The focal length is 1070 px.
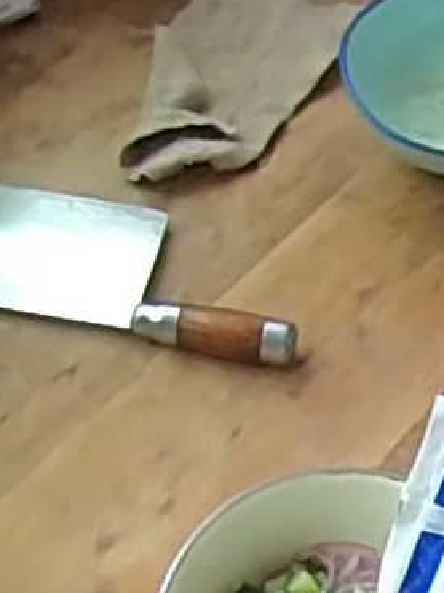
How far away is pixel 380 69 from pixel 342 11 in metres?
0.128

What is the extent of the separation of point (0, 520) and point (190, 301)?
0.648ft

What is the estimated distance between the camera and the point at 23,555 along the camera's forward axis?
63.9cm

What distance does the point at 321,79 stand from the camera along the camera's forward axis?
34.07 inches

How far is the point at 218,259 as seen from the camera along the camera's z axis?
0.779m

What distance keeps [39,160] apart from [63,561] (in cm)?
33.4

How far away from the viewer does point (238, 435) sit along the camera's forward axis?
68.6 centimetres

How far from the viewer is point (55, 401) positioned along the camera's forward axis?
0.706 meters

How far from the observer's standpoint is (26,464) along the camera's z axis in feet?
2.225

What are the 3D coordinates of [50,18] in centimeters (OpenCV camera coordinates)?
(-14.6, -23.5, 95.0)

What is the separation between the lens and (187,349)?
28.24 inches

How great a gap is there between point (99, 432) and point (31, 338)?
0.088 m

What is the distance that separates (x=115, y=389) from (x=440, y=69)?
344 millimetres

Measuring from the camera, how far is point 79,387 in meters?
0.712

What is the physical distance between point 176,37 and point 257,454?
0.405 m

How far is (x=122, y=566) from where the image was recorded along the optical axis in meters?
0.632

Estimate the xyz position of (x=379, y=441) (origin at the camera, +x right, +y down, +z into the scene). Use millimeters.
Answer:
(101, 94, 682)

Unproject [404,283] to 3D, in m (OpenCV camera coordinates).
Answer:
(0.128, -0.009, 0.749)
